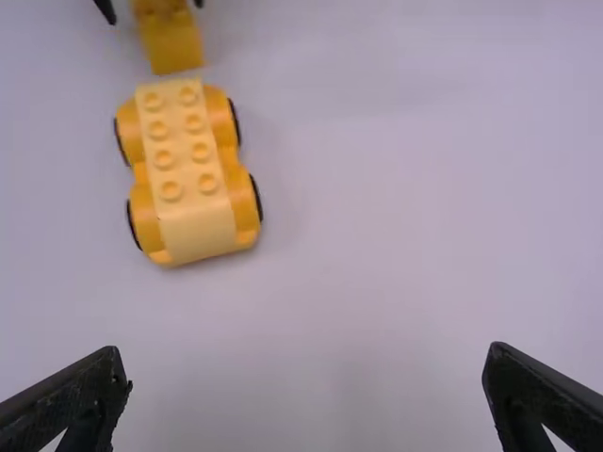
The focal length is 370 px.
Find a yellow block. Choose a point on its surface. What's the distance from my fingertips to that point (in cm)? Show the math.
Where the fingertips would meet: pixel (305, 365), depth ≈ 9.5 cm
Yellow block: pixel (173, 48), depth ≈ 21.6 cm
Ahead = object depth - fingertip depth = 21.6 - 9.5 = 12.1 cm
Right of the fingertips ≈ -7.7 cm
Down from the fingertips ≈ -14.2 cm
Straight-line distance = √(ahead² + right² + down²) = √(12.1² + (-7.7)² + (-14.2)²) = 20.2 cm
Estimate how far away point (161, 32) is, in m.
0.21
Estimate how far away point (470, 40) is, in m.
0.27
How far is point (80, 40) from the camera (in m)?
0.23
